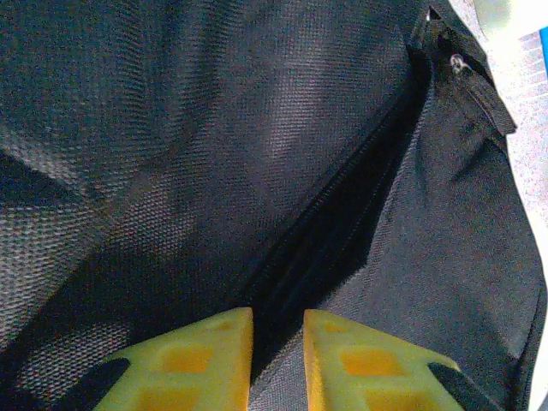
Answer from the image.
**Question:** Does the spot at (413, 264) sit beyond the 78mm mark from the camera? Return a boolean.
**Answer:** true

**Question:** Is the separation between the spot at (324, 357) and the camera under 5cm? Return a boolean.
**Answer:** false

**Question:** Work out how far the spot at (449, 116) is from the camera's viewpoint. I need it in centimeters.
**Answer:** Close to 22.3cm.

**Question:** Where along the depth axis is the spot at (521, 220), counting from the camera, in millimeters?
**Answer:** Approximately 219mm.

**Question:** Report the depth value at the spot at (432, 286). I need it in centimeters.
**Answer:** The camera is 20.4cm from the spot at (432, 286).

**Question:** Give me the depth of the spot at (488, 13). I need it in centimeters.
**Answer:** Looks like 35.9cm.

